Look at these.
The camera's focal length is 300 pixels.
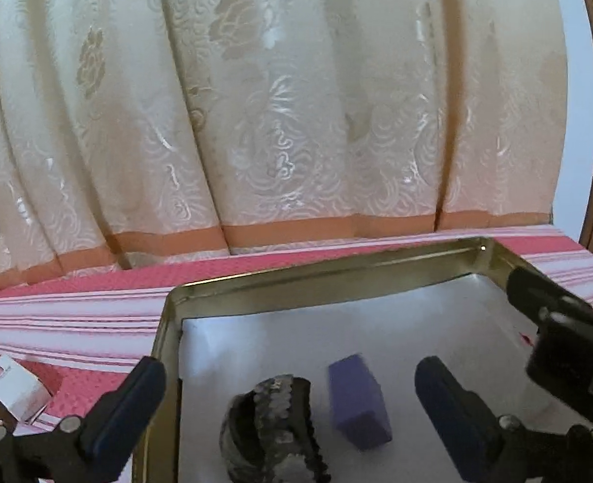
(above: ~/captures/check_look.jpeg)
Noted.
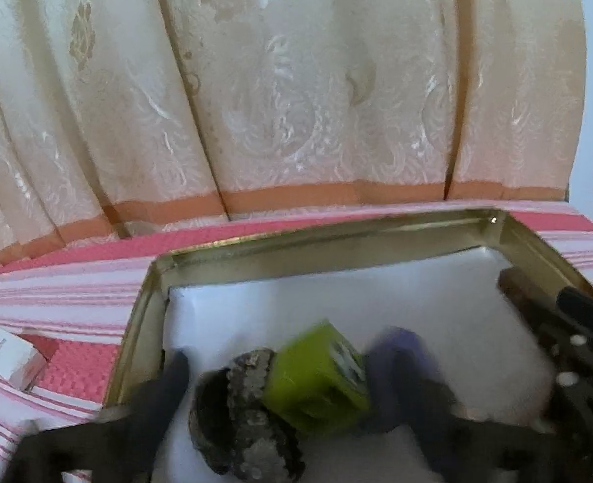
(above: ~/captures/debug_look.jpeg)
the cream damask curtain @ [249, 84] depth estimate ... 0.27 meters
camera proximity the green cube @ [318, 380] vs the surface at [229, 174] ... the green cube @ [318, 380]
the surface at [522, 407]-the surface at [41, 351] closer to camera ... the surface at [522, 407]
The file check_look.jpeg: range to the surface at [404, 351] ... 0.20 meters
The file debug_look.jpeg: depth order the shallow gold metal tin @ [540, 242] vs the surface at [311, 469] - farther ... the shallow gold metal tin @ [540, 242]
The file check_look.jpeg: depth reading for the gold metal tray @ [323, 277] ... 0.24 meters
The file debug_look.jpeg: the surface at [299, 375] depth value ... 0.11 meters
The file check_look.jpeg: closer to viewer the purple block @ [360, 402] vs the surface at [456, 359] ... the purple block @ [360, 402]
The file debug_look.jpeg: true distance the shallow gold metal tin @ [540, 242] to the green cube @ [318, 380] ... 0.20 meters
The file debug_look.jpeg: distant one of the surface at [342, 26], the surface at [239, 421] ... the surface at [342, 26]
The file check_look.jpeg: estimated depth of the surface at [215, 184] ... 0.33 meters
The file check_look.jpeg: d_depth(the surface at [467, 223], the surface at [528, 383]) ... 0.23 meters
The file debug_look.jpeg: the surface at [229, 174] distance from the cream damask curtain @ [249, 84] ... 0.10 meters
